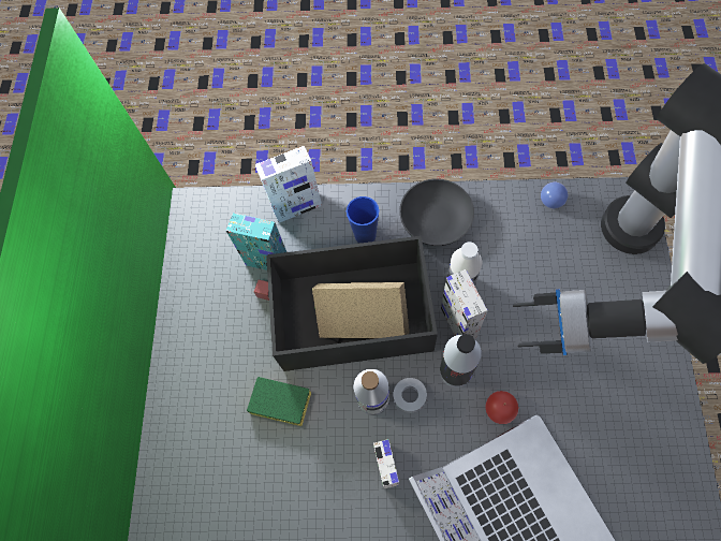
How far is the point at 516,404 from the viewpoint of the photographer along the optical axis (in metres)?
1.15

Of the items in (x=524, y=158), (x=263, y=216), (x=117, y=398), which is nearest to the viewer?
(x=117, y=398)

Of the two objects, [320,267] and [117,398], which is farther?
[320,267]

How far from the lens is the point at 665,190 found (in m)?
1.10

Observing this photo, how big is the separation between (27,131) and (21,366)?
1.032 feet

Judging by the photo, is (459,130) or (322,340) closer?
(322,340)

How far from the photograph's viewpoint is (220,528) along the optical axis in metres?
1.15

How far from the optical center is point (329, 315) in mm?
1219

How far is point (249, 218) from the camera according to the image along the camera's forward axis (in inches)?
47.09

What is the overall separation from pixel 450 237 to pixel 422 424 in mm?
394

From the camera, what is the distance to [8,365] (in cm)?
81.4

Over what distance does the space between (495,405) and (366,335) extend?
27.3 centimetres

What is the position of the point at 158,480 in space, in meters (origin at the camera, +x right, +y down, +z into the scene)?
(-0.374, 0.389, 1.187)

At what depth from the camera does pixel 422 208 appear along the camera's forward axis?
4.486 feet

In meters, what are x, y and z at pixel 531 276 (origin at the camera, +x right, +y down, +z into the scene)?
(0.358, 0.012, 1.297)

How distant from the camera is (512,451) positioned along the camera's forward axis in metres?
1.16

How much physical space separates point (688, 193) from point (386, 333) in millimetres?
572
